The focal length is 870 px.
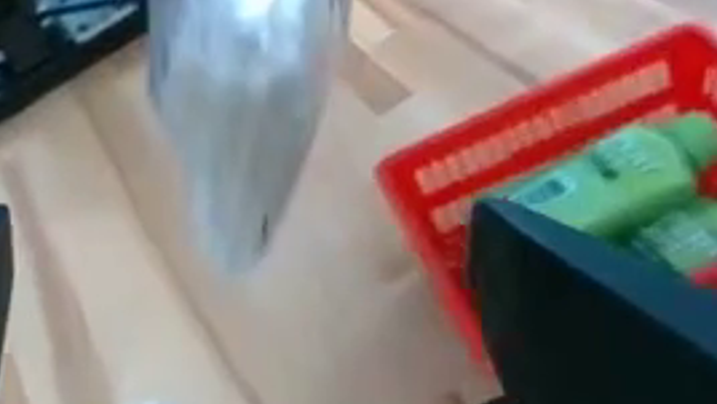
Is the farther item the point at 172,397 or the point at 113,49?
the point at 113,49

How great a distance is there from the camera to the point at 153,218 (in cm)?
49.5

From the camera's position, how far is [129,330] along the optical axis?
1.463 feet

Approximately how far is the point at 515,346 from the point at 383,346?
12.07 inches

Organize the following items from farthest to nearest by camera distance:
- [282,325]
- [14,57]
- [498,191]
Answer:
1. [14,57]
2. [282,325]
3. [498,191]

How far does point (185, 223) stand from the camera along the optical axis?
0.485 m

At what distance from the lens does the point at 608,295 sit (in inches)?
3.41

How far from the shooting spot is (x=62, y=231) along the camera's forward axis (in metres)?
0.507

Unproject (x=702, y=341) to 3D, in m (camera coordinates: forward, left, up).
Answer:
(0.078, -0.026, -0.011)

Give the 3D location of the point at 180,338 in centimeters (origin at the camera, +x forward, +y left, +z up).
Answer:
(43.6, 8.9, -6.8)

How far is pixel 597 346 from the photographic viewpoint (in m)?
0.089

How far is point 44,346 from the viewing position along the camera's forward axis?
454mm

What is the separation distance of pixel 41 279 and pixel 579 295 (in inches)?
17.53

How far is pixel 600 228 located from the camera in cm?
36.6

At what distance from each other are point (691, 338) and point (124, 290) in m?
0.417

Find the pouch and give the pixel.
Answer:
[247, 1]

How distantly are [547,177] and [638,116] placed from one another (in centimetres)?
7.3
